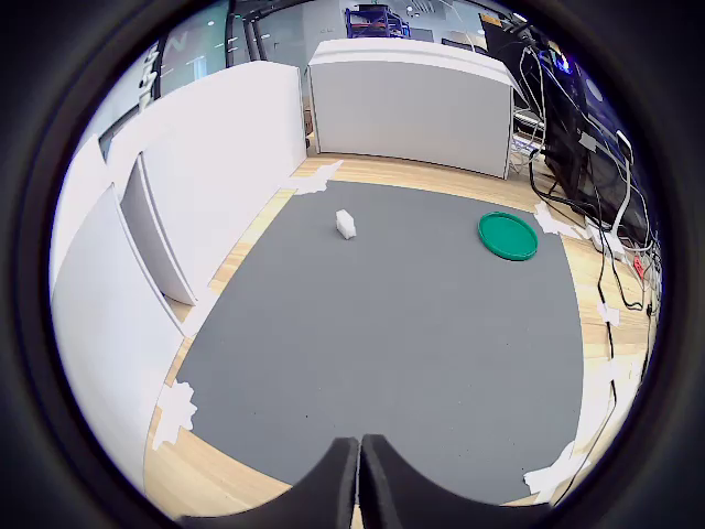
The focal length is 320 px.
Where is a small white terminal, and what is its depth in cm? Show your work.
Position in the image: (346, 223)
Opposite edges: (342, 209), (348, 239)
Size in the image = √((348 - 342)² + (239 - 209)²) = 31 px
Real size ≈ 3.5 cm
Distance = focal length × real size / size in the image = 320 × 3.5 / 31 = 36.1 cm
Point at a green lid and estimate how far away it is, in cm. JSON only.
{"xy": [509, 237], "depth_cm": 33.5}
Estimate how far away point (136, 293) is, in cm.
19.0
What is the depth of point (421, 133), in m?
0.446
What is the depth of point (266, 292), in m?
0.306
